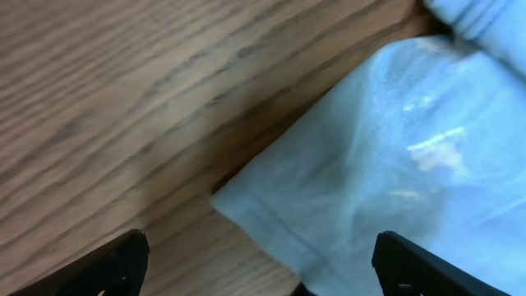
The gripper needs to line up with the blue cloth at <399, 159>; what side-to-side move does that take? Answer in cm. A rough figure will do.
6 cm to the right
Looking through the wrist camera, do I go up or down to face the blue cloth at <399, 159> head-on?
up
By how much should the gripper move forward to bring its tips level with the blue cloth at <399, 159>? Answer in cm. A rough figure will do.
about 4 cm
